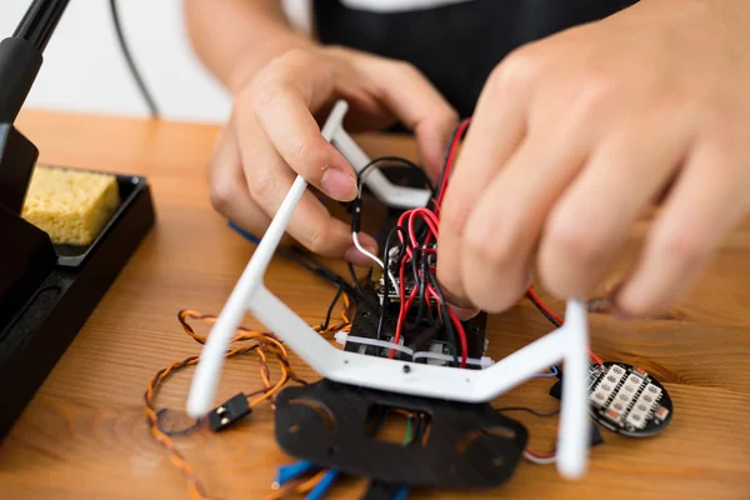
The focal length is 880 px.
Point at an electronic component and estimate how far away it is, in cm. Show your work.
Pixel: (625, 399)
Edge pixels: (558, 381), (670, 418)
Size in the image = √((670 - 558)² + (418 - 381)²) = 118 px
Physical size ≈ 4.6 cm
Depth = focal length · physical size / size in the image = 880 · 4.6 / 118 = 34.3 cm
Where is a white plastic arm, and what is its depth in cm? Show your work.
Pixel: (386, 368)
Edge pixels: (229, 304), (585, 401)
Size in the image = √((585 - 229)² + (401 - 304)²) = 369 px
Physical size ≈ 13.6 cm
Depth = focal length · physical size / size in the image = 880 · 13.6 / 369 = 32.4 cm
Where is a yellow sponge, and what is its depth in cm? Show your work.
Pixel: (70, 203)
Edge pixels: (25, 201), (119, 204)
Size in the image = √((119 - 25)² + (204 - 201)²) = 94 px
Physical size ≈ 4.3 cm
Depth = focal length · physical size / size in the image = 880 · 4.3 / 94 = 40.3 cm
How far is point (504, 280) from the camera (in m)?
0.315
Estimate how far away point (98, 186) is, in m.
0.412
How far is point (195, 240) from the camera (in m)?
0.437
